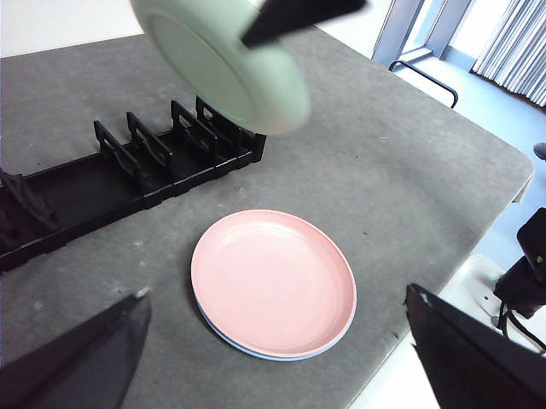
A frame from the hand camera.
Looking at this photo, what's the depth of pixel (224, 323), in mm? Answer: 427
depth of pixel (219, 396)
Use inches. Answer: 15.2
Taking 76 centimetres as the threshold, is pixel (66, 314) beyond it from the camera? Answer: no
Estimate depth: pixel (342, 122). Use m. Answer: 0.799
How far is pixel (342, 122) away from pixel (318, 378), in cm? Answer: 52.9
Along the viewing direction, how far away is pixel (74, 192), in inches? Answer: 20.2
